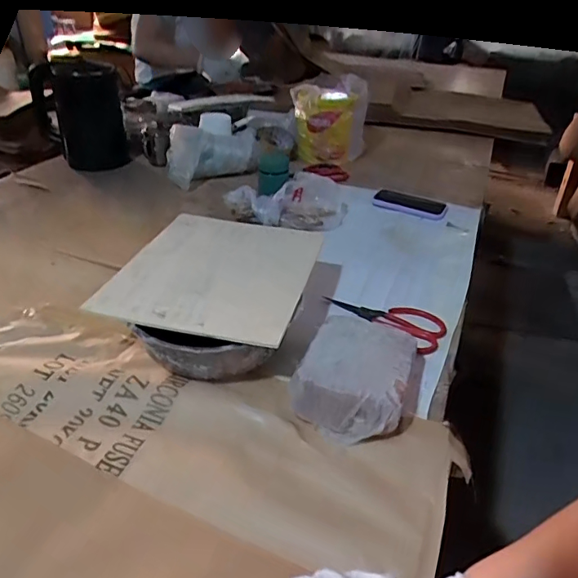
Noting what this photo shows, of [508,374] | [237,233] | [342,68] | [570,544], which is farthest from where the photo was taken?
[342,68]

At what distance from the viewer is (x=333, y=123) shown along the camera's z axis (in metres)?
1.31

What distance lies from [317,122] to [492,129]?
708mm

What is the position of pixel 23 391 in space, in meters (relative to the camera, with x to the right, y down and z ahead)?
(-0.303, 0.117, 0.554)

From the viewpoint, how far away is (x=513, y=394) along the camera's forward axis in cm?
157.5

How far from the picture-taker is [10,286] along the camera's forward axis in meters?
0.75

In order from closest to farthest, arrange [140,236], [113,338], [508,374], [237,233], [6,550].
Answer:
[6,550], [113,338], [237,233], [140,236], [508,374]

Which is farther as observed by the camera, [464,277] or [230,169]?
[230,169]

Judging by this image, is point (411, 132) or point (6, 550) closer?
point (6, 550)

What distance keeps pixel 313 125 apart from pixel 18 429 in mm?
1038

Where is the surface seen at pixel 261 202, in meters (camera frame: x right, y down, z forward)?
(-0.054, -0.173, 0.965)

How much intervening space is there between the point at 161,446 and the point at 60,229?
0.59 m

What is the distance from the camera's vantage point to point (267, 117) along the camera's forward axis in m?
1.63

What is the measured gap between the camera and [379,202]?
107.0cm

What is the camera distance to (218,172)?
124.9 centimetres

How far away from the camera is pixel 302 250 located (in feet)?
2.46

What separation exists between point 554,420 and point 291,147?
1199mm

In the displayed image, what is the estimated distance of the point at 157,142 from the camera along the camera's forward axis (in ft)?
4.03

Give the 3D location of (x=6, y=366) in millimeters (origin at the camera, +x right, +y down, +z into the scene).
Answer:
(-339, 94, 583)

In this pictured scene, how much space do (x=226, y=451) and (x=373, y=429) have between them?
152 millimetres

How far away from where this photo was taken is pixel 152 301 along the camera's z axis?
0.58m

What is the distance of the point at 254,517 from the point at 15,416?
0.960 ft

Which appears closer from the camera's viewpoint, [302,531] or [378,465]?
[302,531]
